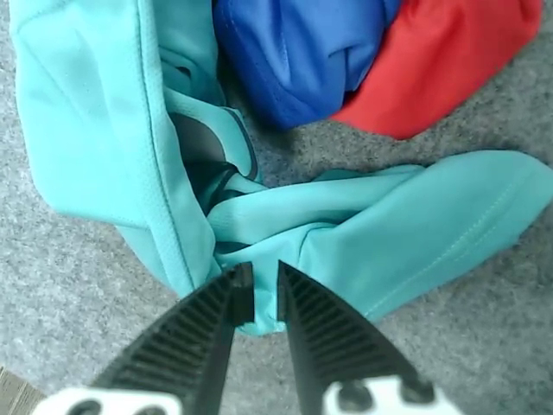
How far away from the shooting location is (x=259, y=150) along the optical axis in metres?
0.20

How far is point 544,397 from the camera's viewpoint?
0.19 meters

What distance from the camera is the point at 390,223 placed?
0.15 metres

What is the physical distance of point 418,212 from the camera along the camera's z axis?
15.5cm

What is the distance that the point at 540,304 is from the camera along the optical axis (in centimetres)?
18.4

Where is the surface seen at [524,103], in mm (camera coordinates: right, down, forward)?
(113, -48, 178)

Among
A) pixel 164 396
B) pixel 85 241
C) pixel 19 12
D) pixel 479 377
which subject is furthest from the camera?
pixel 85 241

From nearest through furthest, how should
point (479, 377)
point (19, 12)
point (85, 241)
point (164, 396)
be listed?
point (164, 396), point (19, 12), point (479, 377), point (85, 241)

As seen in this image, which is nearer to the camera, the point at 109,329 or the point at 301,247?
the point at 301,247

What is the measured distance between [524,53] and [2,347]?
1.047 feet

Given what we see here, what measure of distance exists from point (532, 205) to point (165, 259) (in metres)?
0.14

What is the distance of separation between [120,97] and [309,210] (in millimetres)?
82

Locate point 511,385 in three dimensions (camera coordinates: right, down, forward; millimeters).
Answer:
(114, 85, 188)

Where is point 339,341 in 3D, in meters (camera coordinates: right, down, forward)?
(0.015, 0.031, 0.091)

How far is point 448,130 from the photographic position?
0.602ft

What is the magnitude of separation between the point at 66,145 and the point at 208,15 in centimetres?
7.8

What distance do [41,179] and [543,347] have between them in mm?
234

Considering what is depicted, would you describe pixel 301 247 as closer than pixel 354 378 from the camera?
No

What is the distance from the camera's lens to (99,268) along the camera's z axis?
218mm

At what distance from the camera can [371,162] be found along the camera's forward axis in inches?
7.48

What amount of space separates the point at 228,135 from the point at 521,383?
181mm

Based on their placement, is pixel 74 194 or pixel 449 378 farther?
pixel 449 378

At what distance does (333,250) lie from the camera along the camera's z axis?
0.511 ft
